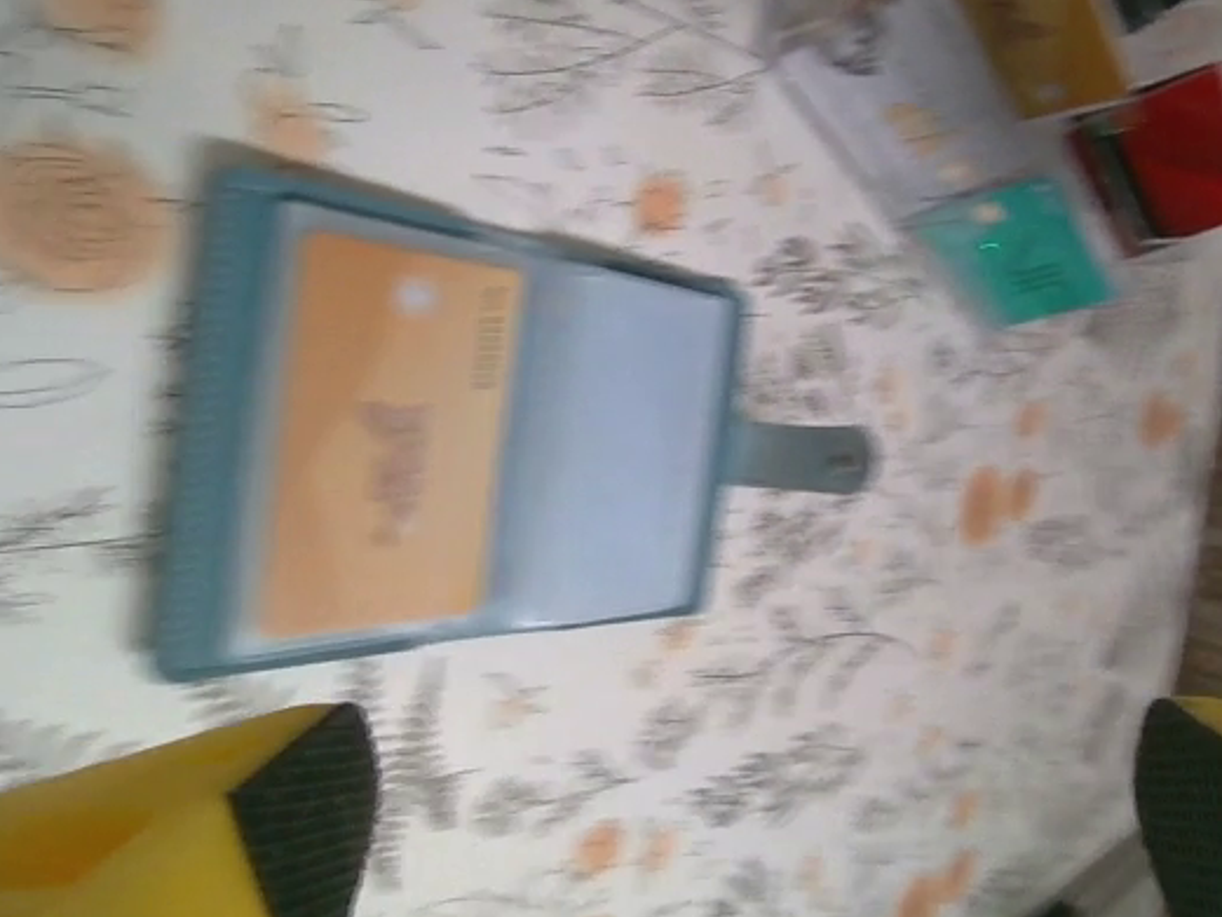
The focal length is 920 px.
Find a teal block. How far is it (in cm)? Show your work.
Location: (1023, 249)
Opposite edges: (946, 271), (1085, 235)
Size in pixels = √((1085 - 946)² + (271 - 235)²) = 144 px
Real size ≈ 5.4 cm
Depth = focal length · real size / size in pixels = 920 · 5.4 / 144 = 34.5 cm
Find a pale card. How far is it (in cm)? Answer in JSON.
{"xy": [918, 92], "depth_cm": 29.6}
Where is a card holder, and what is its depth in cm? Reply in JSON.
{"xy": [613, 444], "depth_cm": 25.1}
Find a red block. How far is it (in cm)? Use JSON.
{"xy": [1176, 151], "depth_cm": 34.0}
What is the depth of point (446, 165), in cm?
21.6
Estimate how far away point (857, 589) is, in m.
0.367
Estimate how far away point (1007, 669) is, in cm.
47.9
